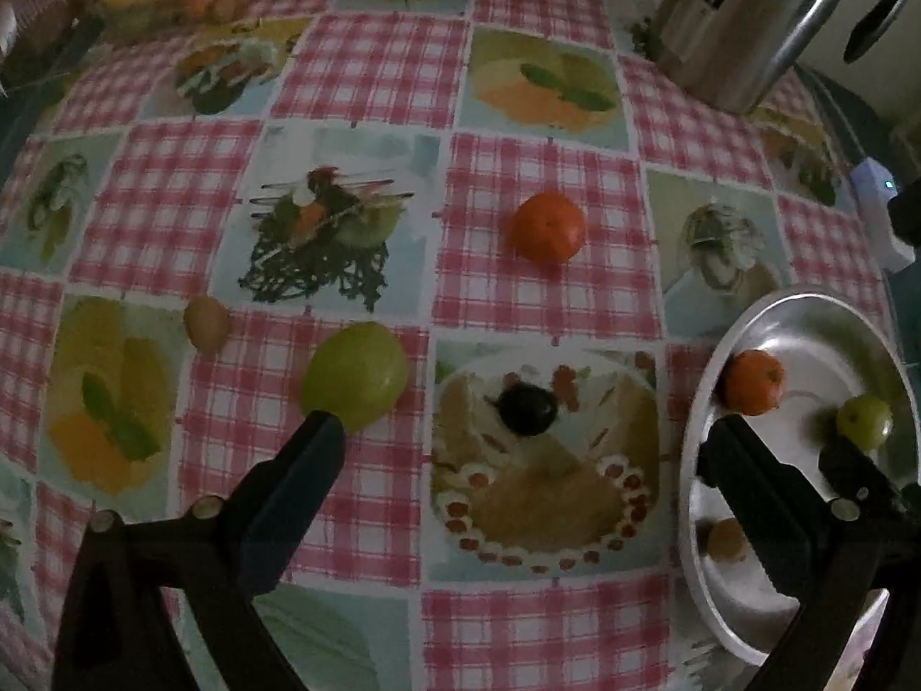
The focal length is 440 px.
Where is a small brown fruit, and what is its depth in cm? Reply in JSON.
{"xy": [206, 322], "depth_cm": 16.2}
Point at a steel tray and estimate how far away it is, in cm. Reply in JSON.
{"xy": [863, 333], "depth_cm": 23.5}
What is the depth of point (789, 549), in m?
0.06
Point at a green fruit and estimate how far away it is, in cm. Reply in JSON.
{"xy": [354, 387], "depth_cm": 15.8}
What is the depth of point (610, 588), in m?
0.17
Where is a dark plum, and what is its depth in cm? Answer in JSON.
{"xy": [529, 409], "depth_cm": 18.1}
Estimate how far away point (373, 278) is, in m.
0.21
